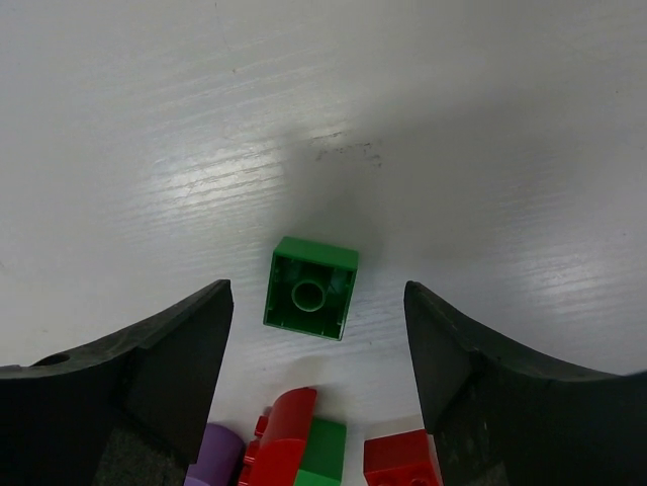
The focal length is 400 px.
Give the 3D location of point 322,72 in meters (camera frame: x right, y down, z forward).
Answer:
(-0.003, -0.061, 0.145)

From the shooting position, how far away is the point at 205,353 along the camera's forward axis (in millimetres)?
119

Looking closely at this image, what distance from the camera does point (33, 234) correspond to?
0.582ft

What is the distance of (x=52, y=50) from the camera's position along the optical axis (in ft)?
0.499

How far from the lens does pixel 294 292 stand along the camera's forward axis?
0.147m

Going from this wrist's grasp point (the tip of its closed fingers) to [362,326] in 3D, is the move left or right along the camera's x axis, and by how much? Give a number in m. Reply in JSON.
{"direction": "right", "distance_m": 0.019}

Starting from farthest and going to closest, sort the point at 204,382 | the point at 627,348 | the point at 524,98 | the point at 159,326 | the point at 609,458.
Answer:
the point at 627,348 > the point at 524,98 > the point at 204,382 > the point at 159,326 > the point at 609,458

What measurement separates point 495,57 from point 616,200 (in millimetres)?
71

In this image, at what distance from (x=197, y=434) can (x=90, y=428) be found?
0.181ft

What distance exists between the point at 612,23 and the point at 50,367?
0.602 ft

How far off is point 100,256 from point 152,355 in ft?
0.378

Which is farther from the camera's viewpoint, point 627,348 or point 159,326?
point 627,348

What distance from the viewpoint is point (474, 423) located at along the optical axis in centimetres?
7.5

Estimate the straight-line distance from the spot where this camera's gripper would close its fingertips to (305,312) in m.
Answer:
0.012

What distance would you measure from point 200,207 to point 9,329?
12.4cm

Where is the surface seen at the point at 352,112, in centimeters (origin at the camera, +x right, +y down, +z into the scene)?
(0.7, -4.8, 14.8)

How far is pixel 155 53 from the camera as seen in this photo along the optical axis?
149 mm

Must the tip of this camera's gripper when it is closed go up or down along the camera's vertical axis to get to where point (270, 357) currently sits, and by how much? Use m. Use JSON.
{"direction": "down", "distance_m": 0.036}

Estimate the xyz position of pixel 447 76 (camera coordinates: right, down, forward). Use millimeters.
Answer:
(41, -59, 141)

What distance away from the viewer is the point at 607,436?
44mm

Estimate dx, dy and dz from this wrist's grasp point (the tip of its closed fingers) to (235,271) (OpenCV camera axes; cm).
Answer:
(-3.7, -0.5, 2.4)

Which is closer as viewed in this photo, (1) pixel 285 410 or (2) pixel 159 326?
(2) pixel 159 326

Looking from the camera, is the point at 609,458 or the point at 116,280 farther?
the point at 116,280

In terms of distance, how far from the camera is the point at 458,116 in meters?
0.145

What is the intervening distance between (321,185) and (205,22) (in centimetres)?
7.3

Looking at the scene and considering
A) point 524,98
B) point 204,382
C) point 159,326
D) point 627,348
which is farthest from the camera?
point 627,348

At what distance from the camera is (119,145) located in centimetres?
16.1
